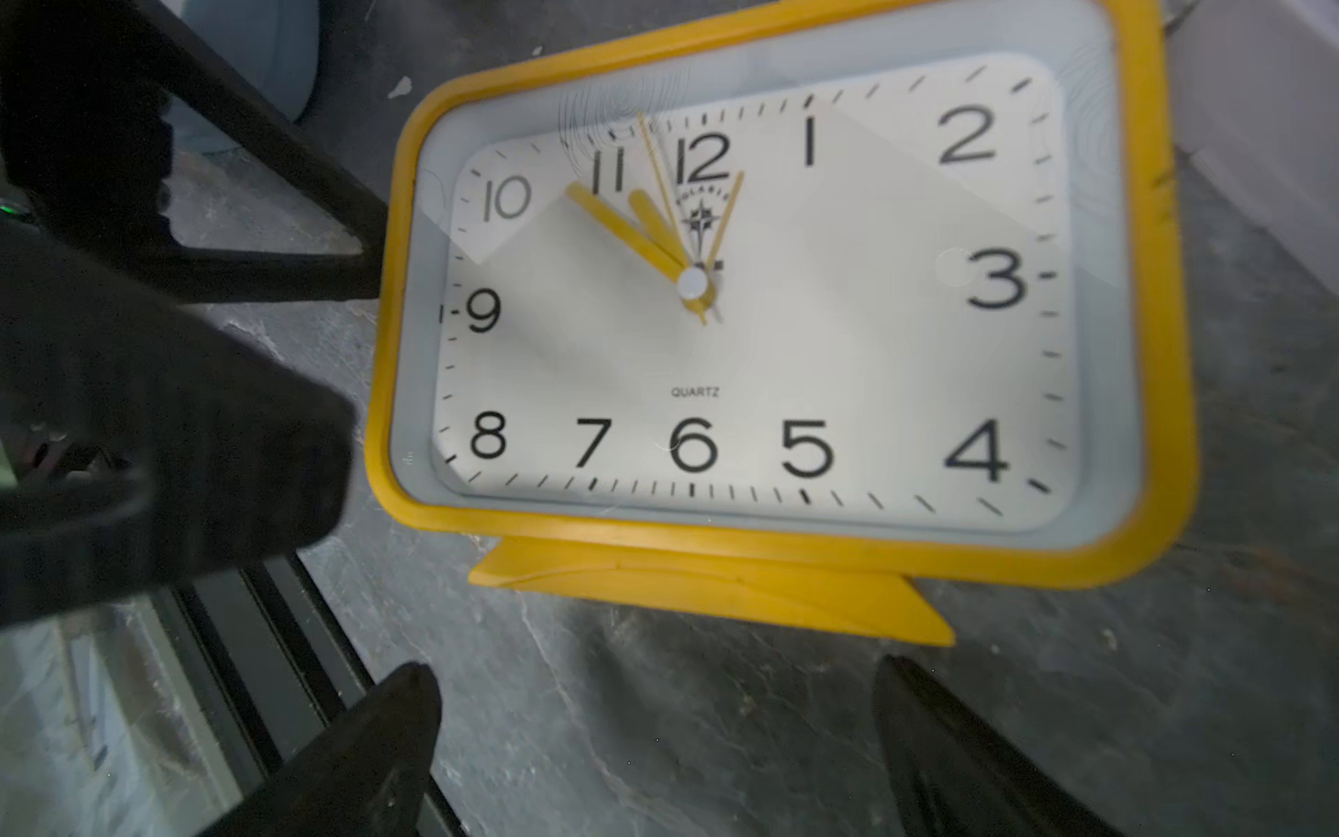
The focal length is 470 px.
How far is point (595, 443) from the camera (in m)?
0.103
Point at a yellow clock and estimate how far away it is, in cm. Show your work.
Location: (783, 353)
Opposite edges: (379, 321), (1183, 321)
Span in pixels = 1183 - 379 = 804 px
Real span ≈ 15.0 cm
Distance from the camera = focal length × real span / span in pixels = 470 × 15.0 / 804 = 8.8 cm
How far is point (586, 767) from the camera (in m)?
0.124
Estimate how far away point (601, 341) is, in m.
0.107
